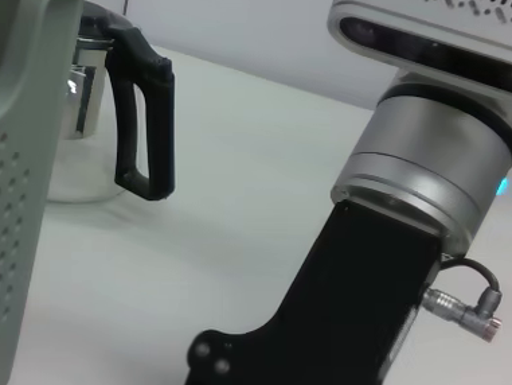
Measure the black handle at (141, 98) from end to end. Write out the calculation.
Physical size ≈ 10.8 cm
Edges: (136, 29), (150, 199)
Size in the image = sqrt((150 - 136)^2 + (199 - 29)^2) = 171 px
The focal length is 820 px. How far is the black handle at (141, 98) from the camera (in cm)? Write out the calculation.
Depth = focal length * physical size / size in the image = 820 * 10.8 / 171 = 51.8 cm
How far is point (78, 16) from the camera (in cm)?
29.5
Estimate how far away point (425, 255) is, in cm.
28.2
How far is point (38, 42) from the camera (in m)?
0.259
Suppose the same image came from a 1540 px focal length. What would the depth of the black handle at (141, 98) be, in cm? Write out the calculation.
Depth = focal length * physical size / size in the image = 1540 * 10.8 / 171 = 97.3 cm
